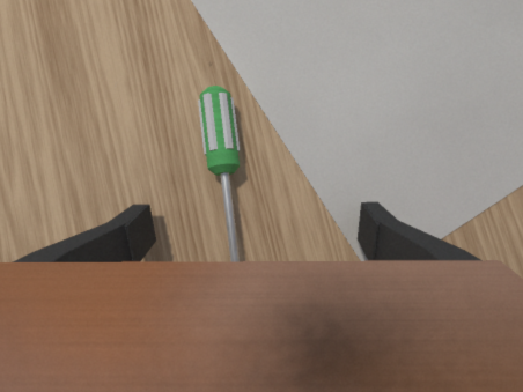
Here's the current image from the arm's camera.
Q1. From the camera, how far is the spot at pixel (x=438, y=58)?
A1. About 5.7 inches

Q2. distance camera the screwdriver at pixel (x=221, y=149)
A2. About 5.1 inches

Q3. Tell me how far it is between the screwdriver at pixel (x=221, y=149) and the spot at pixel (x=401, y=2).
A3. About 4.8 inches

